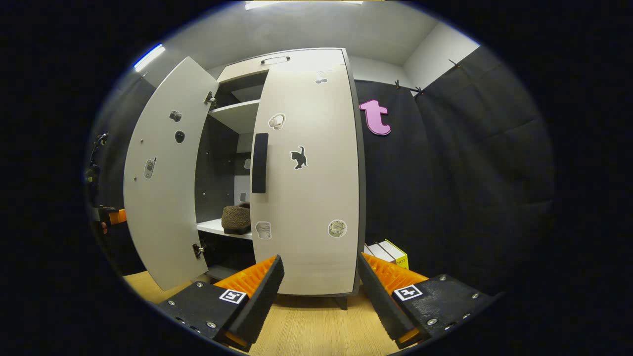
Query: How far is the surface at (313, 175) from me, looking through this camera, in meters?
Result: That's 0.347 meters.
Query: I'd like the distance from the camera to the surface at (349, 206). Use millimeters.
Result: Roughly 342 millimeters from the viewpoint.
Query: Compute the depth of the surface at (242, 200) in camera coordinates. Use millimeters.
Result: It's roughly 715 millimeters from the lens.
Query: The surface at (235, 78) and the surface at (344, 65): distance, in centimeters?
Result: It comes to 45.6 centimeters.
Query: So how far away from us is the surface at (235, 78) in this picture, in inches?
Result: Approximately 18.2 inches.
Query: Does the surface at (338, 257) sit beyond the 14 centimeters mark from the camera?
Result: Yes
